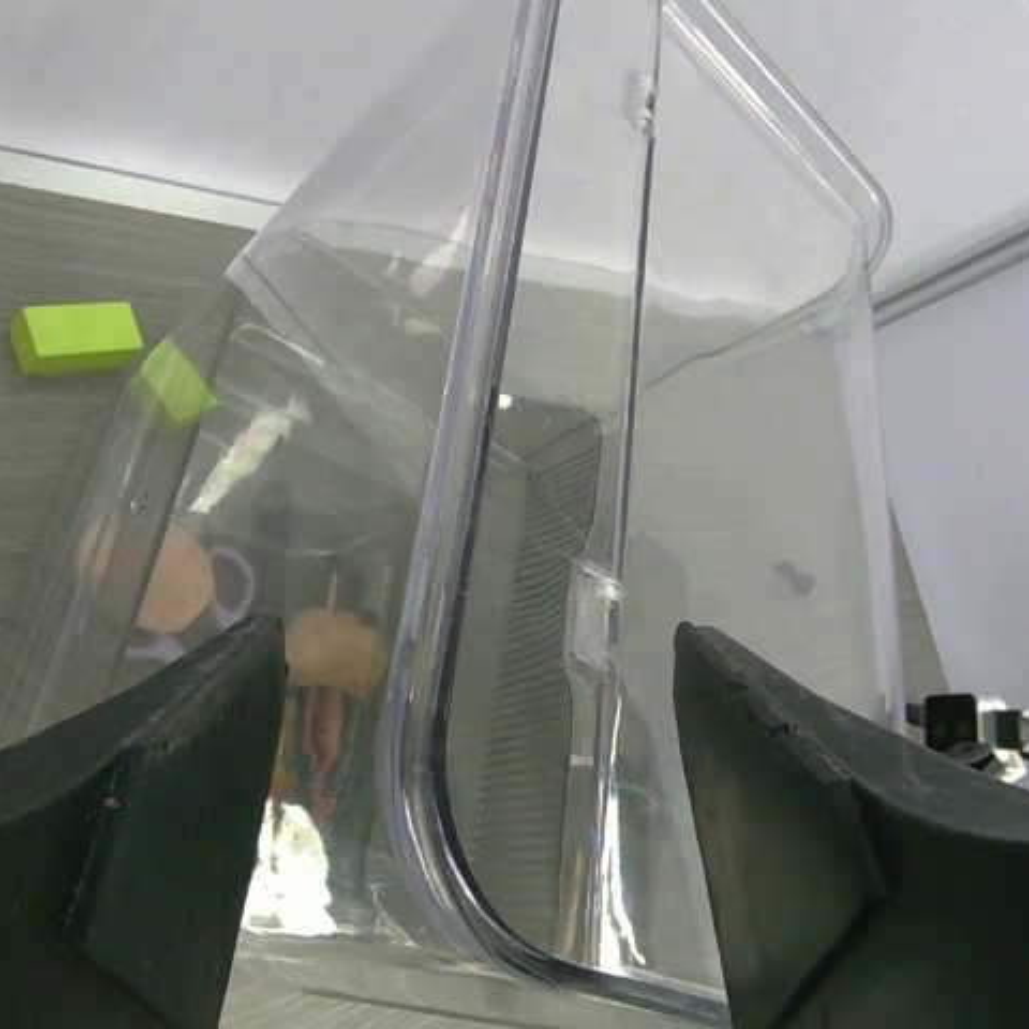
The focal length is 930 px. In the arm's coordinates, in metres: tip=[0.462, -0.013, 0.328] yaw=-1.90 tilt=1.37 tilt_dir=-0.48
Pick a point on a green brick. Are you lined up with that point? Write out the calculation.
Green brick: at (71, 337)
Spot straight below the gripper: (7, 826)
Gap right in the picture ≈ -0.023 m, after correcting for the viewing angle (in raw pixels, the point is right of the landing spot)
Gap up in the picture ≈ 0.211 m
Picture right, in the arm's axes = (cos(yaw), sin(yaw)) = (cos(-1.90), sin(-1.90)) = (-0.323, -0.946)
Picture up, in the arm's axes = (-sin(yaw), cos(yaw)) = (0.946, -0.323)
Move = gap right × picture right + gap up × picture up = -0.023 × (-0.323, -0.946) + 0.211 × (0.946, -0.323) = (0.207, -0.046) m
New position = tip + move = (0.462, -0.013) + (0.207, -0.046) = (0.669, -0.059) m
Distance to move = √(0.207² + (-0.046)²) = 0.212 m
Lined up (within 0.02 m)? 0.212 ≥ 0.02, so no
